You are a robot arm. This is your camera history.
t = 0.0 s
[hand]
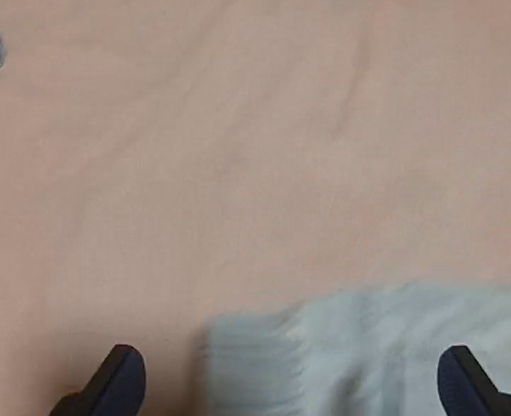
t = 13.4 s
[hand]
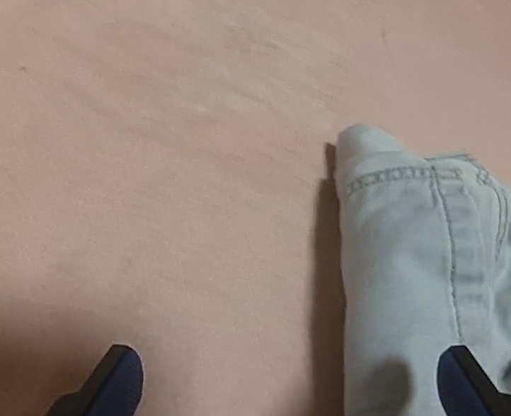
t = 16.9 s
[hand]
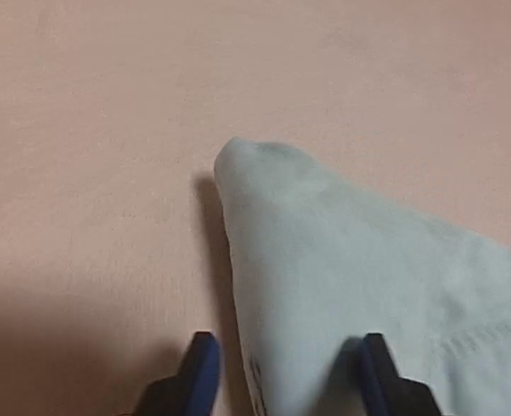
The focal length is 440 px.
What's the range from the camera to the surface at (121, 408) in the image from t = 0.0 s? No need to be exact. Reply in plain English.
Depth: 0.09 m.
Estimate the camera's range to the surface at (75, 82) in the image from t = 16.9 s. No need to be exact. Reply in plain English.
About 0.17 m.
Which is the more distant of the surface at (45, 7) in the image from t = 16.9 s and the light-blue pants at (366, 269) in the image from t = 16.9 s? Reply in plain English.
My answer is the surface at (45, 7) in the image from t = 16.9 s.
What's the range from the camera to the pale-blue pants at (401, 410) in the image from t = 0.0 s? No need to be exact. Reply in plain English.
Looks like 0.18 m.
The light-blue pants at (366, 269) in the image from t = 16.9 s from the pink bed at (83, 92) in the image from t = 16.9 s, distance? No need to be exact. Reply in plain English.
The distance is about 0.13 m.
